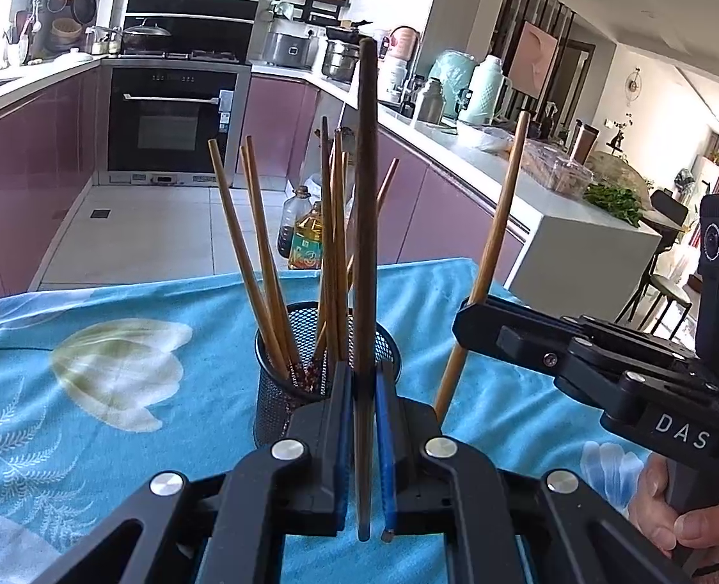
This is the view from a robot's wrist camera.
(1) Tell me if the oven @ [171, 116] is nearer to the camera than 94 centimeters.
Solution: no
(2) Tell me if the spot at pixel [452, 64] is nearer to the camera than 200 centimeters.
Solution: yes
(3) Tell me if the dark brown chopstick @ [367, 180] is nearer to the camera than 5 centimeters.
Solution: no
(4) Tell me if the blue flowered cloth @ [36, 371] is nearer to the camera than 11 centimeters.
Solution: no
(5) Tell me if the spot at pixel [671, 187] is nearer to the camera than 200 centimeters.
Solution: no
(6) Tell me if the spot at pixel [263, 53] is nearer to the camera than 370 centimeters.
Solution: yes
